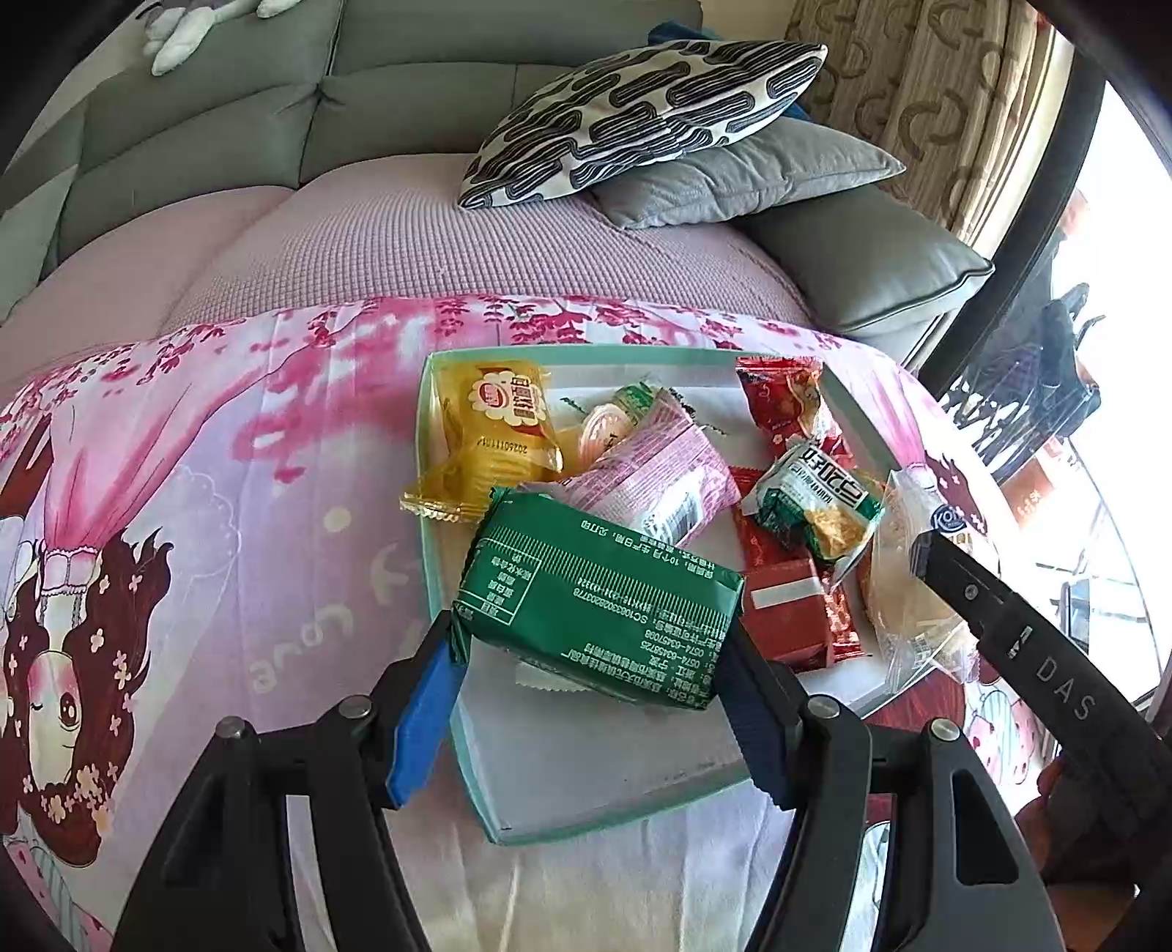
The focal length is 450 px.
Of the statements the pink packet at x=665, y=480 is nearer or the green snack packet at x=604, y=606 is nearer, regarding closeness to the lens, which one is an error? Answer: the pink packet is nearer
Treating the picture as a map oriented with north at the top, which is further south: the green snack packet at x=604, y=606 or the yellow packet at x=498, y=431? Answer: the green snack packet
